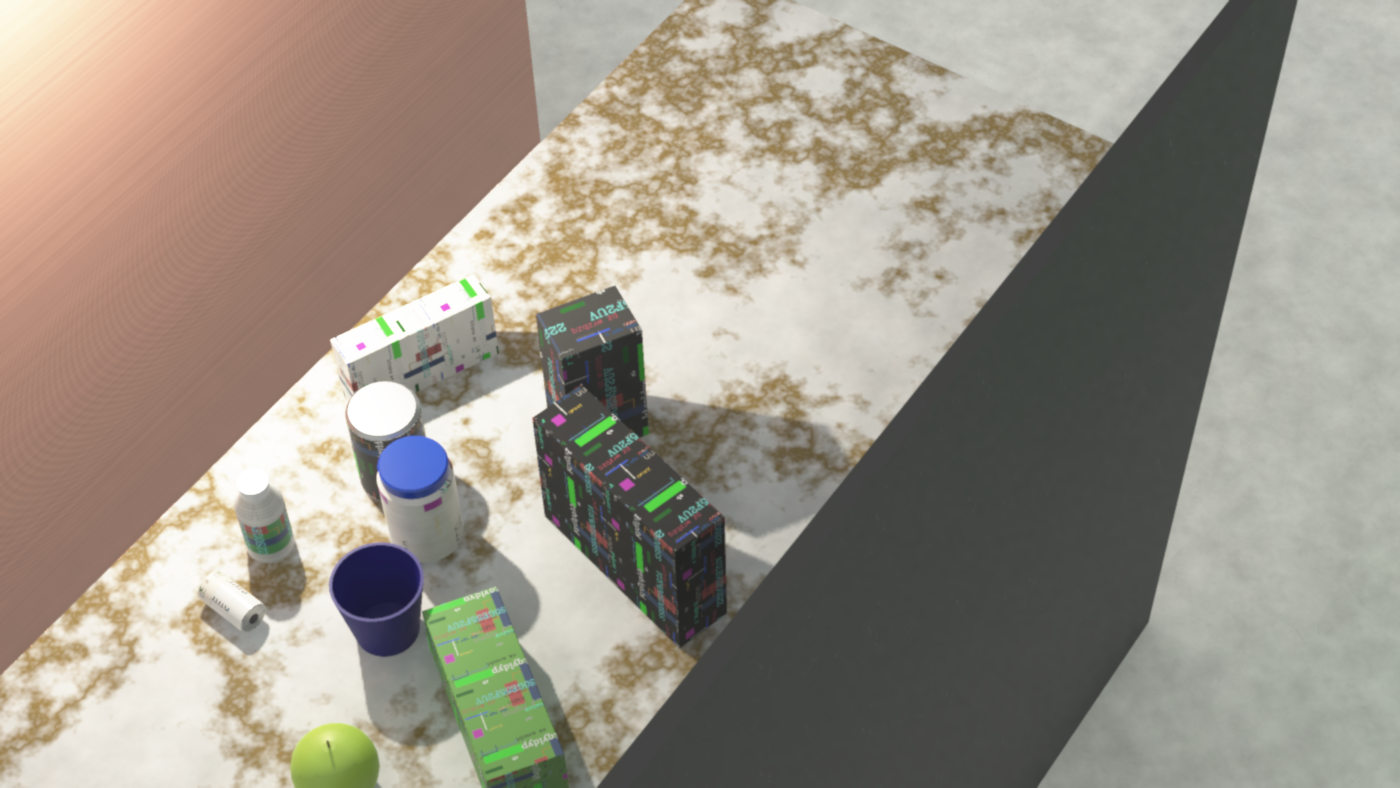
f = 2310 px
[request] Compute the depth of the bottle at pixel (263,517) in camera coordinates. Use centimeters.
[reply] The camera is 223cm from the bottle at pixel (263,517).
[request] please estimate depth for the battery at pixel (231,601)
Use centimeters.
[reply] Roughly 222cm.
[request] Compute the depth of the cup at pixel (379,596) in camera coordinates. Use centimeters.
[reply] It's 224cm away.
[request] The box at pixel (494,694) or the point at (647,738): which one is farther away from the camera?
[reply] Farther: the box at pixel (494,694)
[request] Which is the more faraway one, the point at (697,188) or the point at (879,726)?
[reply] I think the point at (697,188).
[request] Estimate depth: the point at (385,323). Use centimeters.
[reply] Estimated at 236cm.
